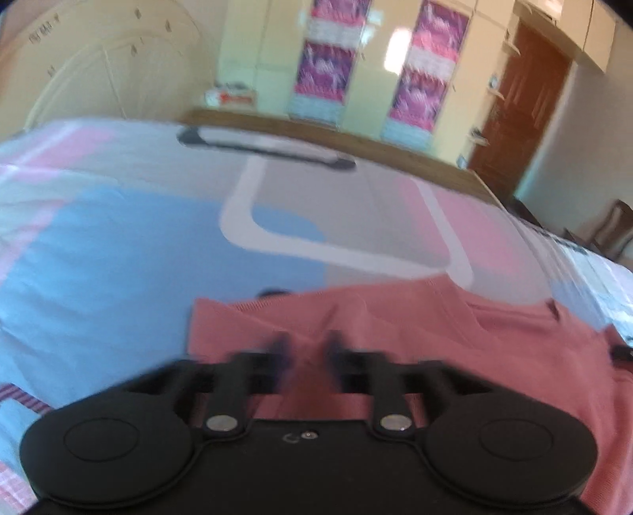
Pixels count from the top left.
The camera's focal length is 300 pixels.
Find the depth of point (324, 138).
Depth: 151.9 cm.
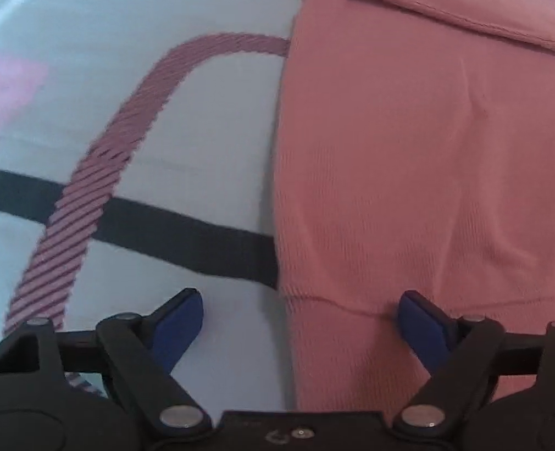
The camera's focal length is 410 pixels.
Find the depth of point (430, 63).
Depth: 25.1 cm.
